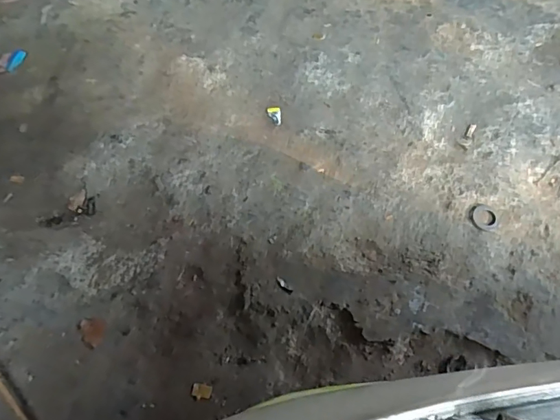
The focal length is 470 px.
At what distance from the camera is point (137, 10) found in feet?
3.639

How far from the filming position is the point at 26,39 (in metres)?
1.084

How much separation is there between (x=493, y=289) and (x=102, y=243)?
2.021 ft

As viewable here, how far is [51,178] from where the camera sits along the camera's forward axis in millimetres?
865

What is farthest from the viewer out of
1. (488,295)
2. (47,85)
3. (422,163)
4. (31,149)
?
(47,85)

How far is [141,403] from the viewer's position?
657mm

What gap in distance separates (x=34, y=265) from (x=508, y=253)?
732 millimetres

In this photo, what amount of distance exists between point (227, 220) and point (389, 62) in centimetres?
46.4

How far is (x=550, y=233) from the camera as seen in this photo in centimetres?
69.6

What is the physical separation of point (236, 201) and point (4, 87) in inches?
22.78

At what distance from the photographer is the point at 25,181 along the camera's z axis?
0.875 meters

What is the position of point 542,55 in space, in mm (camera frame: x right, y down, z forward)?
(533, -314, 910)

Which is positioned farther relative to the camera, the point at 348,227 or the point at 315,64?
the point at 315,64

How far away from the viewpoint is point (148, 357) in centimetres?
68.6

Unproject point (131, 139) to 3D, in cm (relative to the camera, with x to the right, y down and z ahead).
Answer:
(-27.6, -13.3, 89.7)

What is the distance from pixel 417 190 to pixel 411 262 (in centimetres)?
13.6

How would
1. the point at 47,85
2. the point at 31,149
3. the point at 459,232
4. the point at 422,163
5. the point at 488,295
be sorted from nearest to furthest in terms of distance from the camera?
1. the point at 488,295
2. the point at 459,232
3. the point at 422,163
4. the point at 31,149
5. the point at 47,85

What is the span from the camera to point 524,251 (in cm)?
68.8

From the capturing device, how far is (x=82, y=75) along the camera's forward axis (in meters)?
1.011

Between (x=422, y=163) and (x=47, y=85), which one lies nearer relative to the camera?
(x=422, y=163)

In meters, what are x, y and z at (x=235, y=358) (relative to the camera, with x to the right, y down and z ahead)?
(-0.062, 0.210, 0.670)

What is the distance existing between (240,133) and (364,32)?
0.355m
